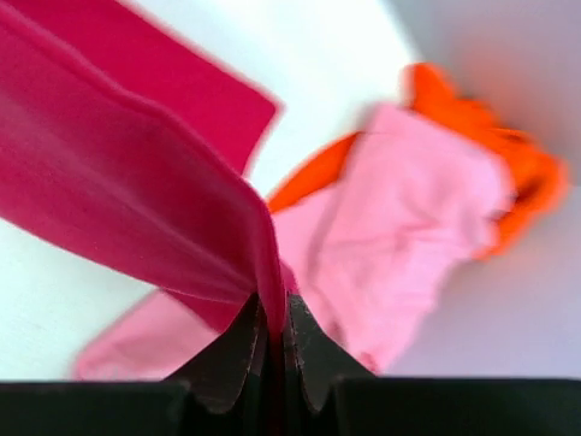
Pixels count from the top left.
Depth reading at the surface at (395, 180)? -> 39 centimeters
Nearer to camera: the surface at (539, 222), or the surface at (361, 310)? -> the surface at (361, 310)
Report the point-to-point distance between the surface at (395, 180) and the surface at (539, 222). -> 20 centimeters
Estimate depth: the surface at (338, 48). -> 39 centimeters
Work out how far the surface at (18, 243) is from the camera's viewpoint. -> 30 centimeters
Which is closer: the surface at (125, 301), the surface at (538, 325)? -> the surface at (125, 301)
